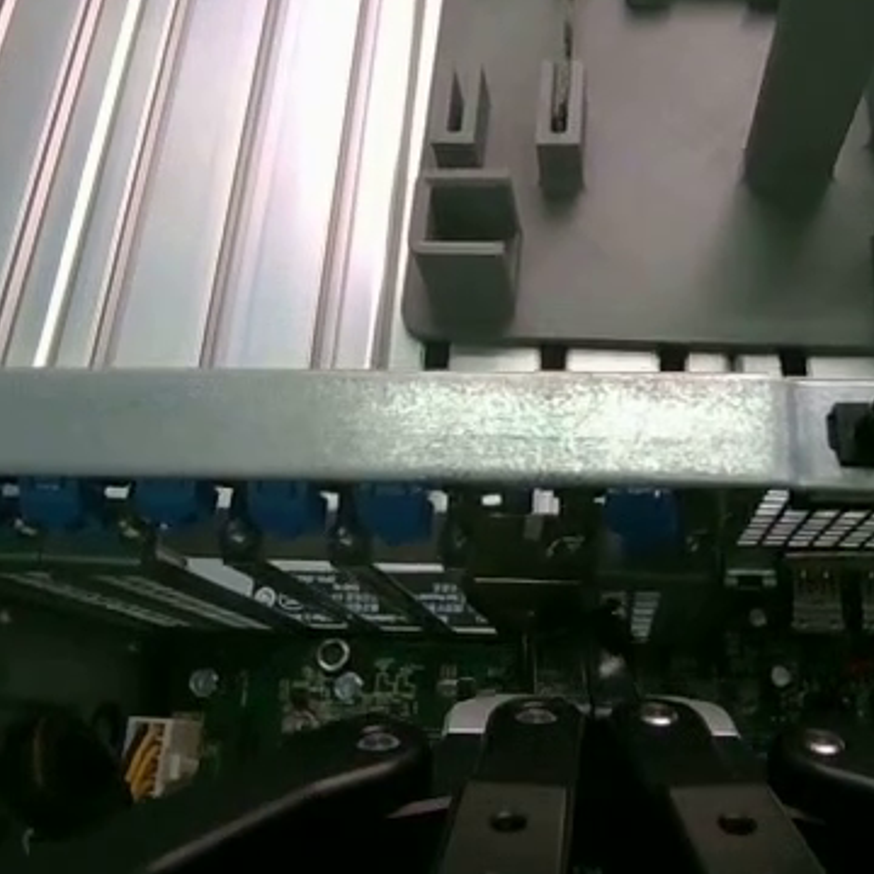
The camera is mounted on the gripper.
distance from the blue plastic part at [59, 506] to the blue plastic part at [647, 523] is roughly ten centimetres
